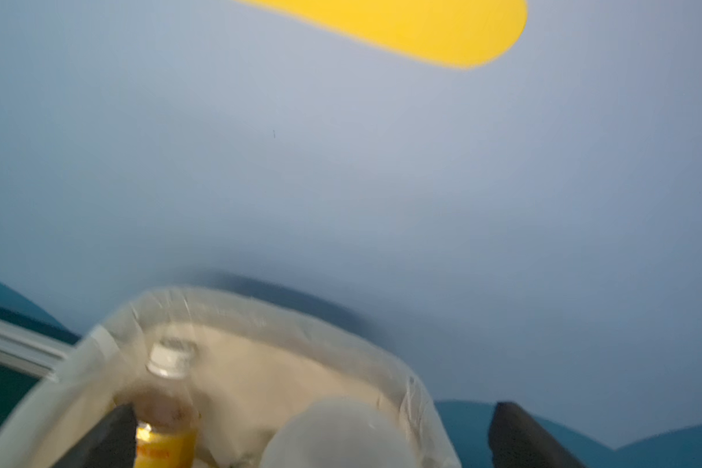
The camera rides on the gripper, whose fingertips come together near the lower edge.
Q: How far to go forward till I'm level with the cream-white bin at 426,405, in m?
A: 0.121 m
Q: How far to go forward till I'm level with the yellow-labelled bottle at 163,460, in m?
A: 0.103 m
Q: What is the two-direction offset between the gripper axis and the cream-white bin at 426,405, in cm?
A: right by 8.6 cm, down by 15.3 cm
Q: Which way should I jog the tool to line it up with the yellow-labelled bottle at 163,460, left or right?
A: left
